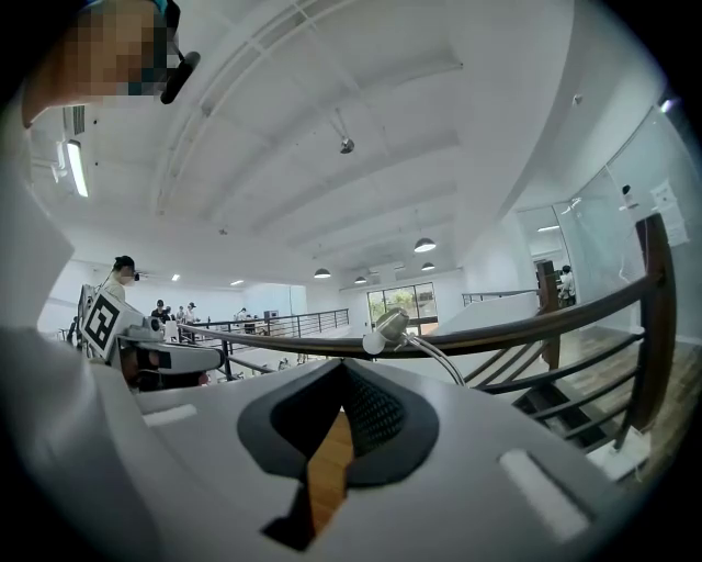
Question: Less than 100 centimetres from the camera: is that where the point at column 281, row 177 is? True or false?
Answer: false

